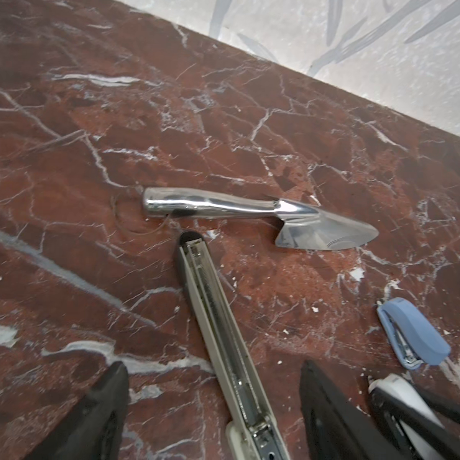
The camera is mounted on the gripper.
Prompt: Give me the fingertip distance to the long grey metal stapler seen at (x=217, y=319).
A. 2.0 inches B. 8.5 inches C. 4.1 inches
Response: C

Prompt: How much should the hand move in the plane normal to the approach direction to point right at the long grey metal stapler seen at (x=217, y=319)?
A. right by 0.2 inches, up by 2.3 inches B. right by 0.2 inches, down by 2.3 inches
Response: B

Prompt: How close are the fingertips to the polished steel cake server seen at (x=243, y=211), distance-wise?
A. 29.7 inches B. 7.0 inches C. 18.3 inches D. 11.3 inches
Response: B

